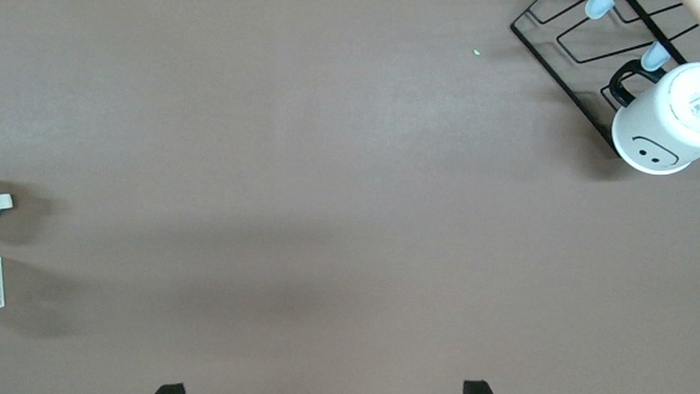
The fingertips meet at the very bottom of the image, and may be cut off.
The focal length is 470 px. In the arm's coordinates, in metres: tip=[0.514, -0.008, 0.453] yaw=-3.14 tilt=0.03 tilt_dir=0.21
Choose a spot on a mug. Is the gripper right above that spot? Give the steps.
Mug: at (675, 118)
Spot straight below the gripper: (354, 223)
Gap right in the image ≈ 0.306 m
Gap up in the image ≈ 0.117 m
Image right, in the arm's axes = (cos(yaw), sin(yaw)) = (cos(-3.14), sin(-3.14)) = (-1.000, -0.002)
Image up, in the arm's axes = (-sin(yaw), cos(yaw)) = (0.002, -1.000)
Move = gap right · image right + gap up · image up = 0.306 · (-1.000, -0.002) + 0.117 · (0.002, -1.000) = (-0.306, -0.118) m
New position = tip + move = (0.514, -0.008) + (-0.306, -0.118) = (0.208, -0.126) m
Length of the move = √((-0.306)² + (-0.118)²) = 0.328 m
Lined up (within 0.02 m)? 0.328 ≥ 0.02, so no
